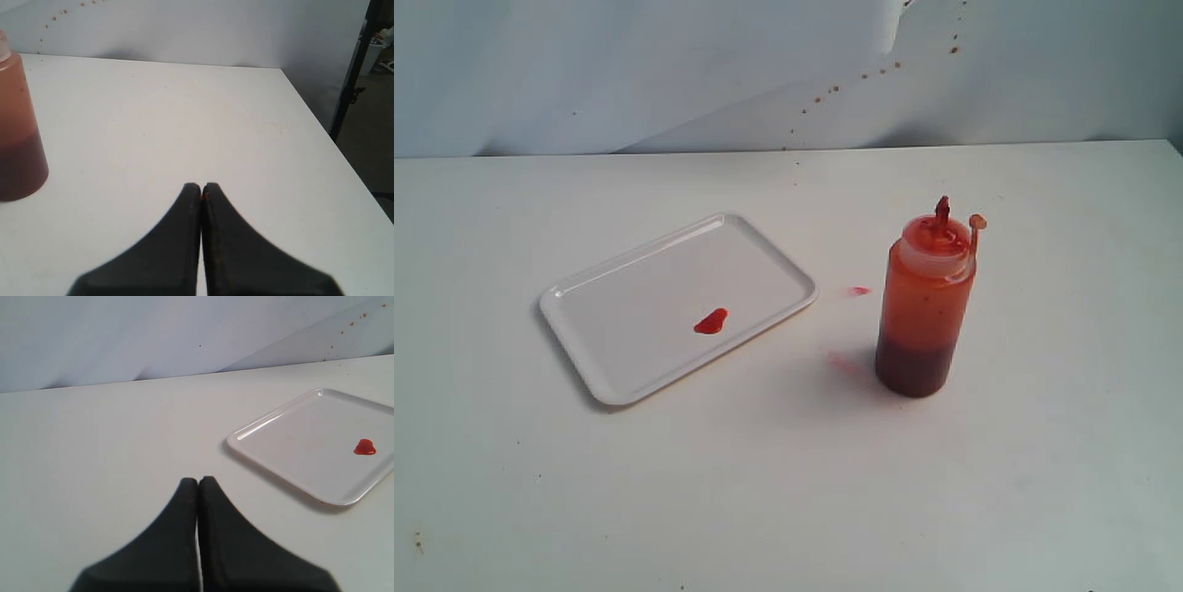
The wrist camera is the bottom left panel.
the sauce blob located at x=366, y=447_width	2.3cm
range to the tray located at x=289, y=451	41.6cm
